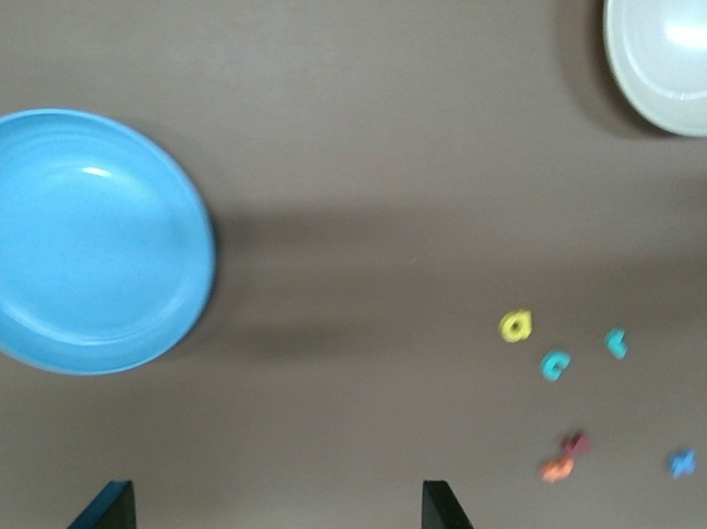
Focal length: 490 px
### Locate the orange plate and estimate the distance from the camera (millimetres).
I can't see the orange plate here.

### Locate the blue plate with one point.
x=68, y=238

